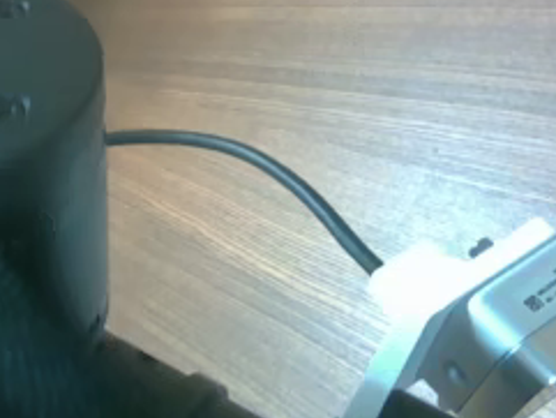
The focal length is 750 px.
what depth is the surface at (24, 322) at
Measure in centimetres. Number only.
11.1
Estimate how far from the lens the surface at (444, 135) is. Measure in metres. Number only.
0.463
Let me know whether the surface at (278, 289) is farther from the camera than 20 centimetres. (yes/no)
Yes
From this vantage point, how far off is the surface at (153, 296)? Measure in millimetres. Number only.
556
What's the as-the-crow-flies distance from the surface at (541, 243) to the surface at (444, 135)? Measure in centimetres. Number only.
28.8
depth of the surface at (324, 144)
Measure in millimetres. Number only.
521
